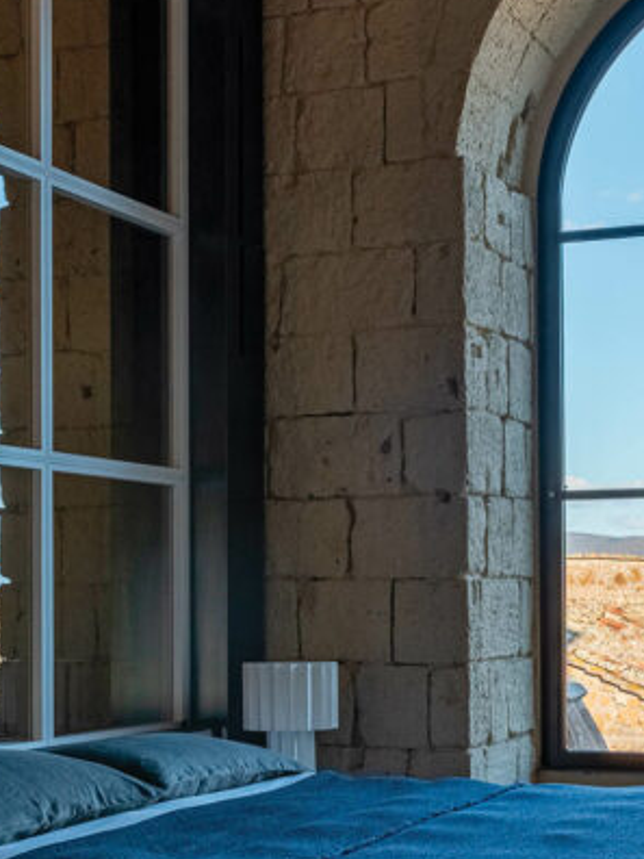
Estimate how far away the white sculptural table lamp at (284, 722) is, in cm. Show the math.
Edges: (304, 661), (304, 769)
Physical span ~ 29.5 cm
Span in the image = 769 - 661 = 108 px
Focal length ~ 1670 px
Depth = focal length * physical span / span in the image = 1670 * 29.5 / 108 = 456.2 cm
